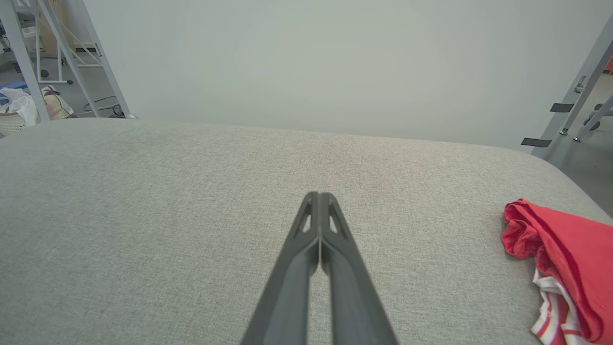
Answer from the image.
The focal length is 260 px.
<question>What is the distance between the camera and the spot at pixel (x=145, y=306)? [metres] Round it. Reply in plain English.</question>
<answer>0.22 m or so.</answer>
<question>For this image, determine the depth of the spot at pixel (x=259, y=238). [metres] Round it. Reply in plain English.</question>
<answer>Approximately 0.27 m.</answer>
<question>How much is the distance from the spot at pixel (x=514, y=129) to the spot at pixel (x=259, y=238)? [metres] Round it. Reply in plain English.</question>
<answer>It's about 0.68 m.</answer>
